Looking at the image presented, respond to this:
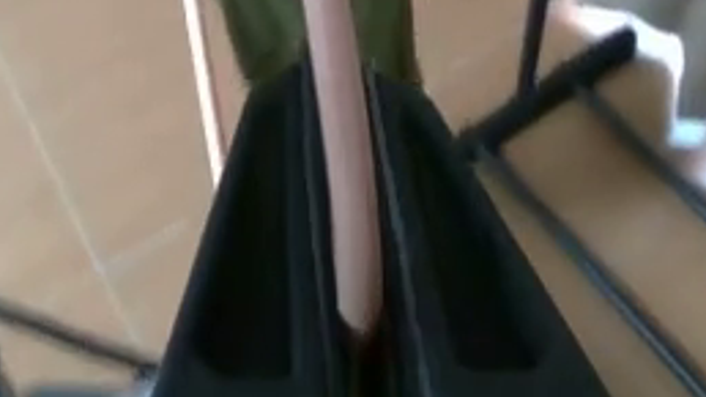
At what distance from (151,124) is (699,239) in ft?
2.459

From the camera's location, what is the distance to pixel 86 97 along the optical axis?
1.323 metres

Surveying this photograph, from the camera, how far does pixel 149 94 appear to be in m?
1.309

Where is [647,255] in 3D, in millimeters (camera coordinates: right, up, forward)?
(357, -69, 1132)

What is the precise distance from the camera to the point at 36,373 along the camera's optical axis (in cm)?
116.3

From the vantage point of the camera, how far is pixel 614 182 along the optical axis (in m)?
1.173

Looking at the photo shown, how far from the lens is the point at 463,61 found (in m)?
1.264

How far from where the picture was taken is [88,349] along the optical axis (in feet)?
3.796

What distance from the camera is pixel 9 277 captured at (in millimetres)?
1226

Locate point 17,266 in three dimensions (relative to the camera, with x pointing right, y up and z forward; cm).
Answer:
(-47.3, -9.7, 123.0)

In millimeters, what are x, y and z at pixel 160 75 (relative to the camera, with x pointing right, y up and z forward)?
(-291, 186, 1320)

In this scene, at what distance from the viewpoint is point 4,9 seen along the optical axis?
141.3 centimetres

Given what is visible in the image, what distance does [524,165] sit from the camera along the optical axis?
3.930 ft

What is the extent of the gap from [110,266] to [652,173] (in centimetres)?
72.4
